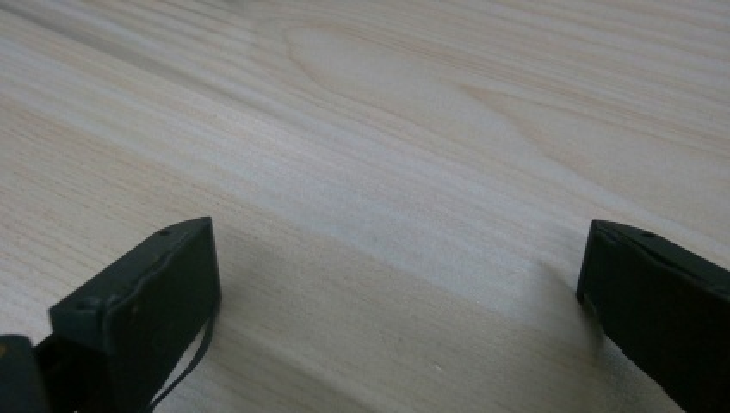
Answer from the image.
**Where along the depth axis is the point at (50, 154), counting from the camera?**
Roughly 11.8 cm.

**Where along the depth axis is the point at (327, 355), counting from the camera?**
Roughly 9.1 cm.

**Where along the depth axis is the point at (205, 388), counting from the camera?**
Roughly 8.8 cm.

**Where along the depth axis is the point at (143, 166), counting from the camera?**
Roughly 11.6 cm.

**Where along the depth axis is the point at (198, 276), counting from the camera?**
Roughly 7.4 cm.

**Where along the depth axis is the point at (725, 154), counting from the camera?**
Roughly 11.8 cm.

